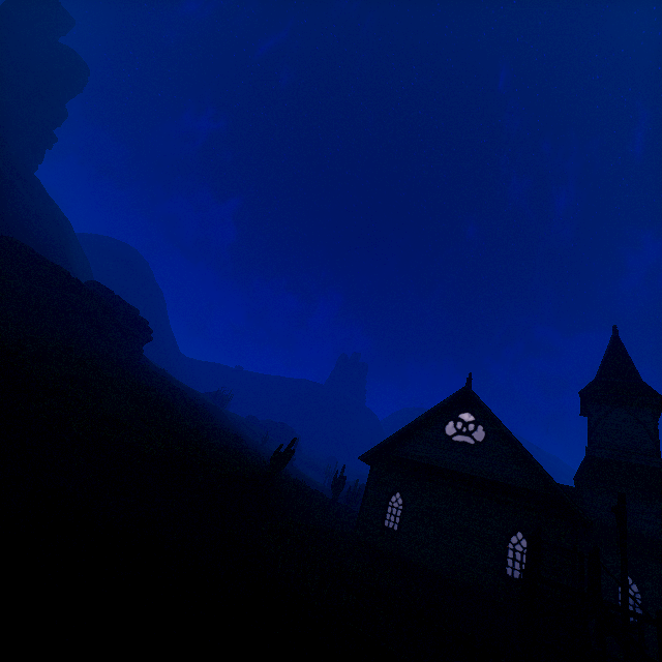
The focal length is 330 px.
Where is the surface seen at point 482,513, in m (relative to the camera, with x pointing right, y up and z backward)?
(7.32, -8.82, -16.00)

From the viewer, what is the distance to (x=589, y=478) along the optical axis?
19094 mm

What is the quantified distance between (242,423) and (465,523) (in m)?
60.7

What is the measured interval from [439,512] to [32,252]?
41015mm

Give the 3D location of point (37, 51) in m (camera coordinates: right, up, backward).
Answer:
(-50.00, 47.71, -56.44)

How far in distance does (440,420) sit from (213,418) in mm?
30069

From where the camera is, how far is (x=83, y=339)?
27.4 metres

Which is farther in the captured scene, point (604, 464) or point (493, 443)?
point (604, 464)

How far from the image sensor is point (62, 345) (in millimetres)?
22688

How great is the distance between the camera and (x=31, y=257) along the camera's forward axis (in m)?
30.6

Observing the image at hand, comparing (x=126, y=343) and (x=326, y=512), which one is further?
(x=126, y=343)

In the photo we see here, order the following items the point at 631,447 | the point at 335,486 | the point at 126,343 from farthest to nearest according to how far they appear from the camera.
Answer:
the point at 126,343, the point at 335,486, the point at 631,447

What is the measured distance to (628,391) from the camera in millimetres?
20656

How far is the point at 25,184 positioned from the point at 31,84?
66.1 feet

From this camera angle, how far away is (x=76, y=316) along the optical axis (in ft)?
96.8

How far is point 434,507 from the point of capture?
1723 cm

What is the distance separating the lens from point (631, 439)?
19.5 m

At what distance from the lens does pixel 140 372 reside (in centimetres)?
3344

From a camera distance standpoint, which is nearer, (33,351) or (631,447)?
(33,351)

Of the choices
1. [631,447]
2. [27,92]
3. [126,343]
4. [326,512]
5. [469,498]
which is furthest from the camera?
[27,92]

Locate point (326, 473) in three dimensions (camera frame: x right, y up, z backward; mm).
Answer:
(-940, -28735, -66875)

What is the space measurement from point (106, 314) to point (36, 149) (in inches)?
1695

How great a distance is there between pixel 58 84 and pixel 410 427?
261 feet
